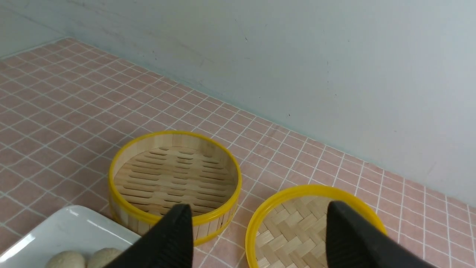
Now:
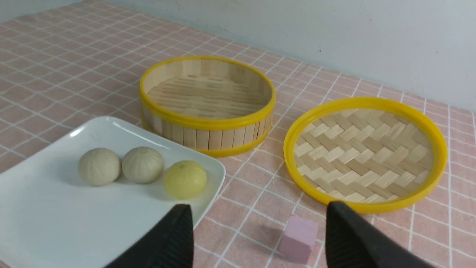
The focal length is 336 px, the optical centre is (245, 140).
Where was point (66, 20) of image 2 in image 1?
[40, 68]
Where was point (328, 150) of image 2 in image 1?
[287, 240]
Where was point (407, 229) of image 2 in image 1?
out of view
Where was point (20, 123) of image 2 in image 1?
out of view
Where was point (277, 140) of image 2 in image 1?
[241, 225]
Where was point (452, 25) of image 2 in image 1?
[409, 110]
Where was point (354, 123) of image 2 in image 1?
[312, 211]
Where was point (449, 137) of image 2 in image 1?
[400, 218]
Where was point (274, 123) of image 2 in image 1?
[239, 203]
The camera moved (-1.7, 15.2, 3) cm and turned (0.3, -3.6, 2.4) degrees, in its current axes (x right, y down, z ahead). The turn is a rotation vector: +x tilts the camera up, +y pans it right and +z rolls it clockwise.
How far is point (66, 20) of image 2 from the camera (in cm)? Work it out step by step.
Same point in image 1: (40, 68)
Lens distortion: small
Without the rotation = (40, 68) rotated by (-0.3, 3.6, -2.4) degrees = (65, 80)
Parallax in y = 80 − 20 = 60 px
Pixels from centre = 80 − 140 = -60 px
Depth = (focal length × move down − pixels from centre × move ahead) ÷ parallax = (336 × 15.2 − (-60) × 3) ÷ 60 = (5107.2 − (-180)) ÷ 60 = 5287.2 ÷ 60 = 88.1 cm
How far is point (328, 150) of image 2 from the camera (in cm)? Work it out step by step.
Same point in image 1: (287, 240)
Lens distortion: small
Without the rotation = (287, 240) rotated by (-0.3, 3.6, -2.4) degrees = (313, 241)
Parallax in y = 241 − 150 = 91 px
Pixels from centre = 241 − 140 = 101 px
Depth = (focal length × move down − pixels from centre × move ahead) ÷ parallax = (336 × 15.2 − 101 × 3) ÷ 91 = (5107.2 − 303) ÷ 91 = 4804.2 ÷ 91 = 52.8 cm
